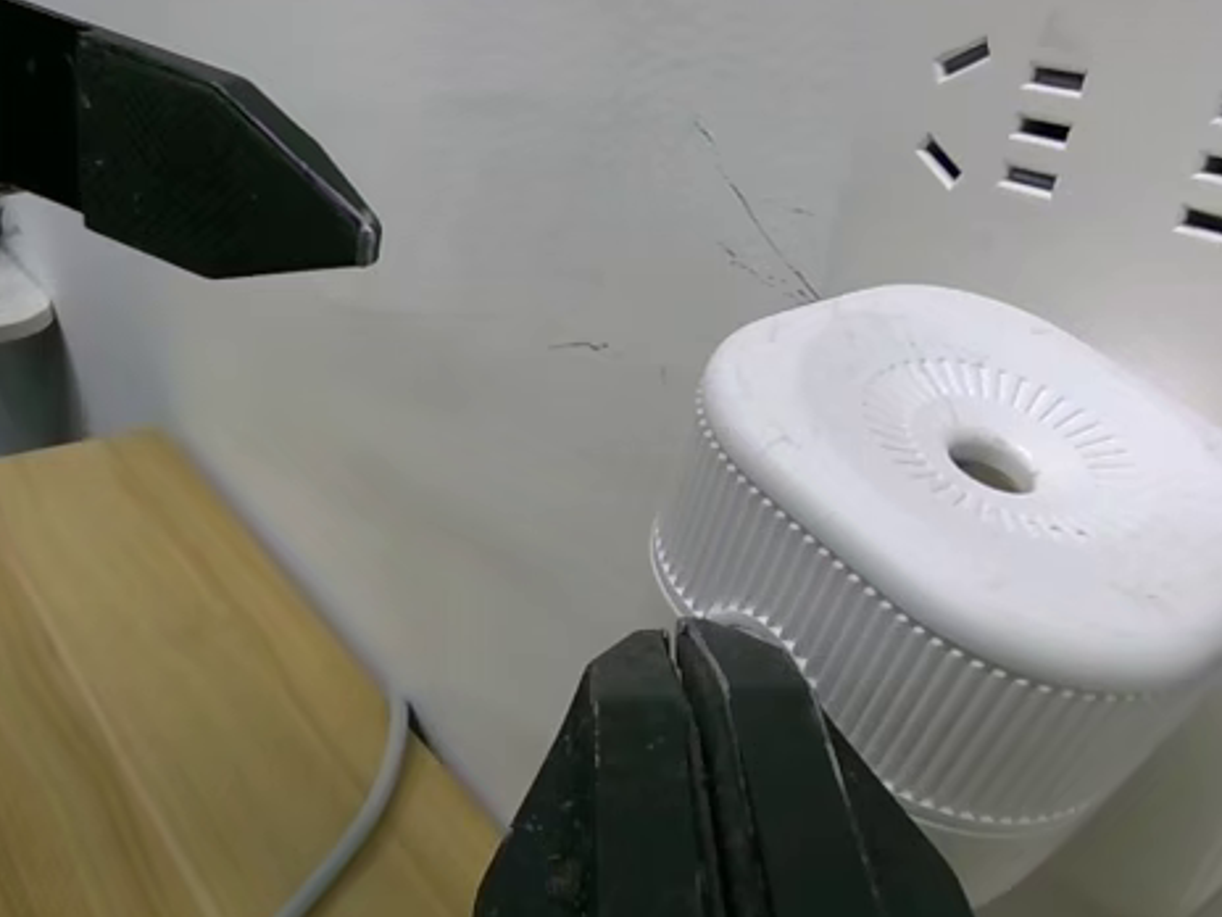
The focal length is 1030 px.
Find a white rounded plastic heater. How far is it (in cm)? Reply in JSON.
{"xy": [1007, 554], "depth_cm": 9.8}
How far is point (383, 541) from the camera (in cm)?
43.0
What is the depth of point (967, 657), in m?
0.092
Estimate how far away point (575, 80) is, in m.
0.259
